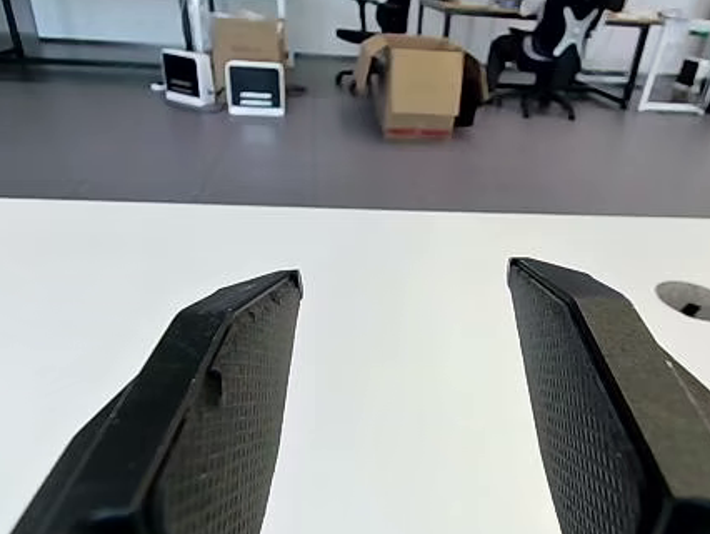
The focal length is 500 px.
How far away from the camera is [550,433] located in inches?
3.14

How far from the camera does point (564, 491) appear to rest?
2.96 inches

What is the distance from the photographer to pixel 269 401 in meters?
0.086

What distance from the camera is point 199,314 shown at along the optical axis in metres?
0.074

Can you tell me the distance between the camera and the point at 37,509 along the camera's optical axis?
5.4 cm

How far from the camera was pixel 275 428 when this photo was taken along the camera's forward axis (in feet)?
0.298

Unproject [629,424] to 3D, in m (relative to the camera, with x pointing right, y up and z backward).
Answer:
(0.031, -0.018, -0.057)

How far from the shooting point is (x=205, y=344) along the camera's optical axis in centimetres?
6.8

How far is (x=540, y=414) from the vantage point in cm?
8.5

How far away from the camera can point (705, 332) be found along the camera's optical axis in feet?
1.243
